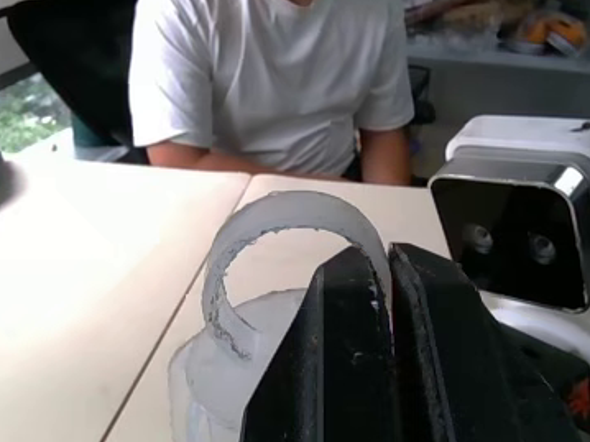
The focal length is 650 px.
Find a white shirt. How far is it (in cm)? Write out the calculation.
Pixel: (257, 76)
Edges: (135, 26), (406, 73)
Apparent span = √((406 - 135)² + (73 - 26)²) = 275 px
Real span ≈ 45.6 cm
Distance = focal length · real span / apparent span = 650 · 45.6 / 275 = 107.8 cm
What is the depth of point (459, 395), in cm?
6.5
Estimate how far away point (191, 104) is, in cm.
97.9
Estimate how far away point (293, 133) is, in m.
1.091
